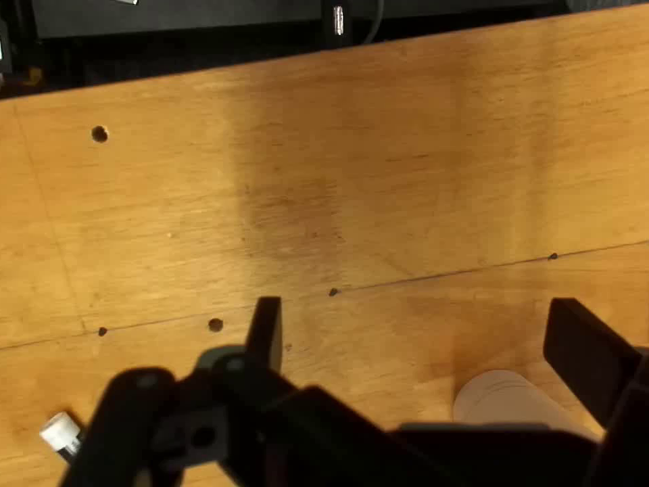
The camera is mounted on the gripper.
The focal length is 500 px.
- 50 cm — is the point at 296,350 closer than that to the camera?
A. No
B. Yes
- B.
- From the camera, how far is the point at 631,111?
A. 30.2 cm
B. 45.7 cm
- A.
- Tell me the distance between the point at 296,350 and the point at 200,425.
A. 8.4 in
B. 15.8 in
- A.
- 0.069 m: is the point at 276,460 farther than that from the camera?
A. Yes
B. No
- A.
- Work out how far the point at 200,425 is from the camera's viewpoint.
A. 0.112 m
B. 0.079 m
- A.
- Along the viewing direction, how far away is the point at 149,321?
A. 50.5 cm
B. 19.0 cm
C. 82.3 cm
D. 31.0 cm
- D.
